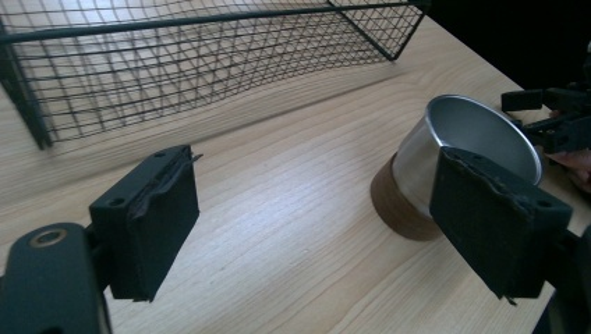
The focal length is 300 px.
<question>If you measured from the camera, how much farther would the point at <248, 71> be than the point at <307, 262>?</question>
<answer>By about 9.5 cm.</answer>
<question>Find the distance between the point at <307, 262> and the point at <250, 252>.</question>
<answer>Roughly 3.8 cm in a straight line.</answer>
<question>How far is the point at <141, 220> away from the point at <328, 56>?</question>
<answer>It's about 31.9 cm.</answer>
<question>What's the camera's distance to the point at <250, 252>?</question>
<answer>19.1 cm.</answer>
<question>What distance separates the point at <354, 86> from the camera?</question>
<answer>Estimated at 32.6 cm.</answer>
